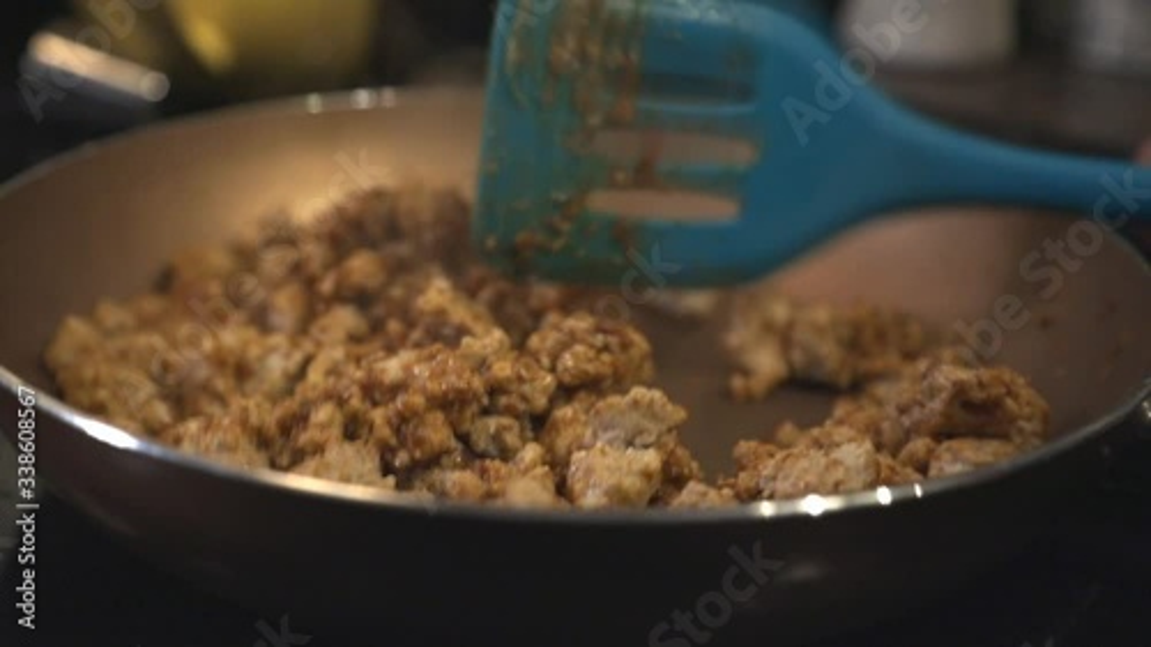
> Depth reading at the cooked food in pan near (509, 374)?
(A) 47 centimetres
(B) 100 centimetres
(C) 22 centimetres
A
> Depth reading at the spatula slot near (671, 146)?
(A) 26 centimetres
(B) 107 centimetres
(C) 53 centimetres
C
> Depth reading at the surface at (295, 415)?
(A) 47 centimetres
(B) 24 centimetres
A
